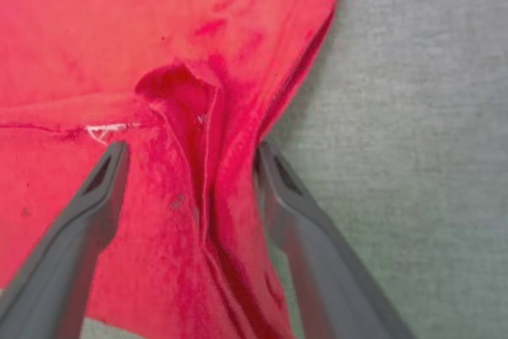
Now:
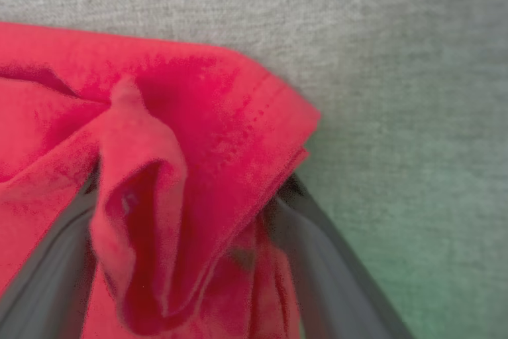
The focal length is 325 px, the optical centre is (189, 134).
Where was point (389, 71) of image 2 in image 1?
[362, 43]
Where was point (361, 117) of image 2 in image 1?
[346, 71]
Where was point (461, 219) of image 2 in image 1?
[422, 136]
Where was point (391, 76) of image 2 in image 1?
[363, 46]
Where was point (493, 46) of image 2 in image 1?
[422, 29]
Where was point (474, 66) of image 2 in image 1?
[413, 40]
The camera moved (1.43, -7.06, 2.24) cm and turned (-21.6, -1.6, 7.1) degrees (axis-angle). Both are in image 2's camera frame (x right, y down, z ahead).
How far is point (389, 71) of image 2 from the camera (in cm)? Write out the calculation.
Same point in image 1: (362, 43)
Lens distortion: small
Without the rotation = (362, 43) rotated by (21.6, 1.6, -7.1) degrees = (391, -146)
Disparity in y = -146 − 71 = -217 px
Pixels from centre = -146 − 134 = -280 px
Depth = (focal length × move down − pixels from centre × move ahead) / disparity = (325 × (-7.06) − (-280) × 2.24) / (-217) = (-2294.5 − (-627.2)) / (-217) = -1667.3 / (-217) = 7.7 cm
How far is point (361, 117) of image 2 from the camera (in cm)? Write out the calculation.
Same point in image 1: (346, 71)
Lens distortion: small
Without the rotation = (346, 71) rotated by (21.6, 1.6, -7.1) degrees = (368, -101)
Disparity in y = -101 − 117 = -218 px
Pixels from centre = -101 − 134 = -235 px
Depth = (focal length × move down − pixels from centre × move ahead) / disparity = (325 × (-7.06) − (-235) × 2.24) / (-218) = (-2294.5 − (-526.4)) / (-218) = -1768.1 / (-218) = 8.1 cm
